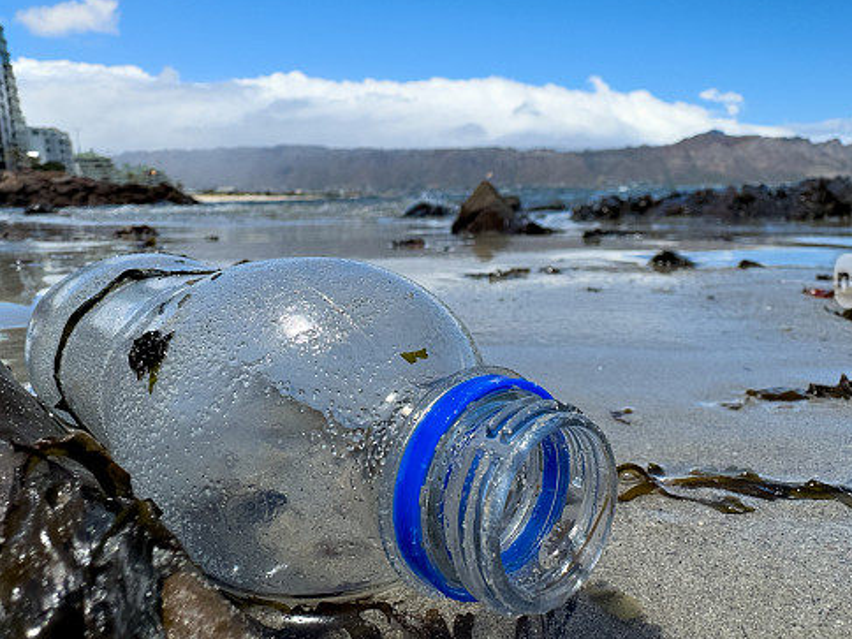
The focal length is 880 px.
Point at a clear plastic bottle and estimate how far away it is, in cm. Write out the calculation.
Pixel: (323, 428)
Edge pixels: (32, 317), (602, 539)
Size in the image = sqrt((602 - 32)^2 + (539 - 317)^2) = 612 px
Real size ≈ 10.4 cm
Distance from the camera = focal length * real size / size in the image = 880 * 10.4 / 612 = 15.0 cm
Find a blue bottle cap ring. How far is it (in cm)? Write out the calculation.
Pixel: (423, 469)
Edge pixels: (433, 587), (507, 375)
Size in the image = sqrt((507 - 433)^2 + (587 - 375)^2) = 225 px
Real size ≈ 3.3 cm
Distance from the camera = focal length * real size / size in the image = 880 * 3.3 / 225 = 12.9 cm
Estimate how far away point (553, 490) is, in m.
0.140
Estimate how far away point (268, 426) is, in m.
0.149
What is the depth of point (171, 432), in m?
0.155
